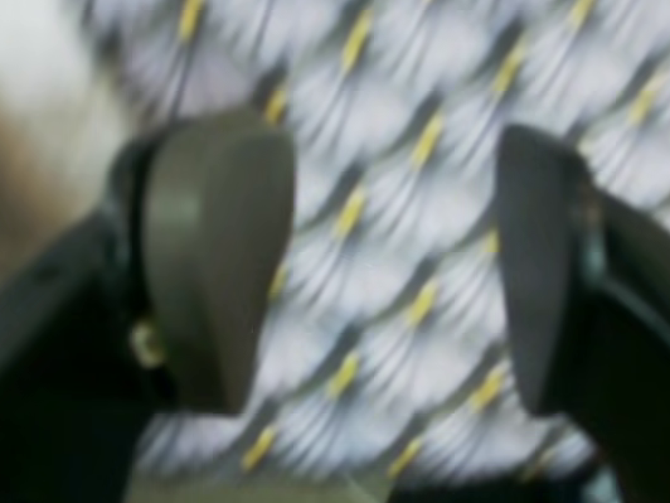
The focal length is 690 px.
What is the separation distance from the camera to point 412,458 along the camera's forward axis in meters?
0.187

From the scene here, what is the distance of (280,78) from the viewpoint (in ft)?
0.555

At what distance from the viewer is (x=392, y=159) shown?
173 mm

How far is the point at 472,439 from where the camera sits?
7.39 inches

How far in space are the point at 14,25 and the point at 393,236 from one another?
10.2 cm

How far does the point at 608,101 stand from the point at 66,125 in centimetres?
13.6

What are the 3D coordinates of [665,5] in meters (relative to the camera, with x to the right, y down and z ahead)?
(0.086, -0.064, 0.171)

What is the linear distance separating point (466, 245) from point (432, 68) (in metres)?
0.046

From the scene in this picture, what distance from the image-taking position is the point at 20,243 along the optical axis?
0.557 feet

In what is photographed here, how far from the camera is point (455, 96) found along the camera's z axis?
172 mm

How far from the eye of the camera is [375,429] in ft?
0.608

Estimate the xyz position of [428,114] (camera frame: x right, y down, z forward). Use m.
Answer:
(0.024, -0.035, 0.172)

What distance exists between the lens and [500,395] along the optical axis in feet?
0.613

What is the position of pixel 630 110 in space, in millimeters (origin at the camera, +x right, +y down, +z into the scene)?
(78, -37, 176)

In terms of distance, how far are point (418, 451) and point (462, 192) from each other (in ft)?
0.232

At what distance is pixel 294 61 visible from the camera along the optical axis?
0.553 feet

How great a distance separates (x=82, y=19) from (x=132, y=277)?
103 millimetres

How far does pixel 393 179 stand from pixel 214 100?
0.048 meters
